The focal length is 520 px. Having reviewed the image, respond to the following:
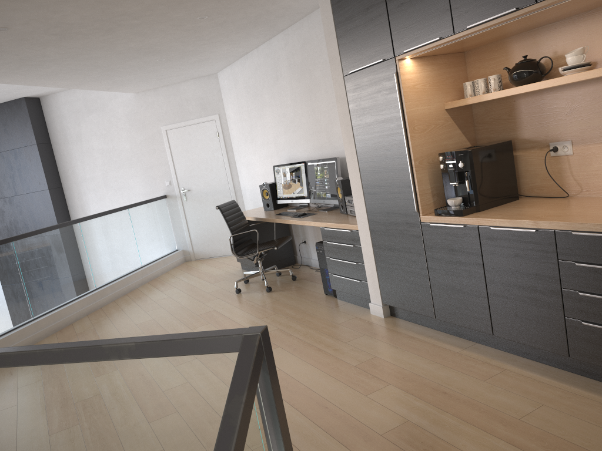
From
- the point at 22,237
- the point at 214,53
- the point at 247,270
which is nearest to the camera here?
the point at 22,237

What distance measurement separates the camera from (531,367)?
2932mm

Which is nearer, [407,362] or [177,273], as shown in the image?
[407,362]

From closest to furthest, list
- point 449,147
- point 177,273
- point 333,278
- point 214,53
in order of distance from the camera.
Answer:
point 449,147, point 333,278, point 214,53, point 177,273

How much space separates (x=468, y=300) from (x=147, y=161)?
6132 millimetres

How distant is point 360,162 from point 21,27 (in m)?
2.72

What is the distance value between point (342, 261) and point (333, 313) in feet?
1.51

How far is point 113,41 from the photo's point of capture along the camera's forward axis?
4.76m

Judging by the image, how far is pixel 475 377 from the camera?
2.94m

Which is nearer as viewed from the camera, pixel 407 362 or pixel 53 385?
pixel 53 385

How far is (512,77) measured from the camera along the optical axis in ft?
9.96

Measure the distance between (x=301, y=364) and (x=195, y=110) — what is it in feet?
17.1

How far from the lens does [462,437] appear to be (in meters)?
2.42

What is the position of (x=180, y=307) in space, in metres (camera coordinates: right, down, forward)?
(-1.30, 0.88, 5.62)

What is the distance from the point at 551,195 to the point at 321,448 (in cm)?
208

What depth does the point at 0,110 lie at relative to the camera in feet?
27.3

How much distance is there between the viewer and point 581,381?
106 inches

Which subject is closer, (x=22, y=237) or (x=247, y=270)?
(x=22, y=237)

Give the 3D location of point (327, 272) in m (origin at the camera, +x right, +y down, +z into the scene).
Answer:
(0.25, 0.44, 4.88)

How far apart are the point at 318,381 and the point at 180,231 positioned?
17.8 feet

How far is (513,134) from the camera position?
3408mm

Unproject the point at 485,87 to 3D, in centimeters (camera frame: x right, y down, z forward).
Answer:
(118, -89, 333)

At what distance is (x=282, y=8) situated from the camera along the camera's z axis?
15.5 feet
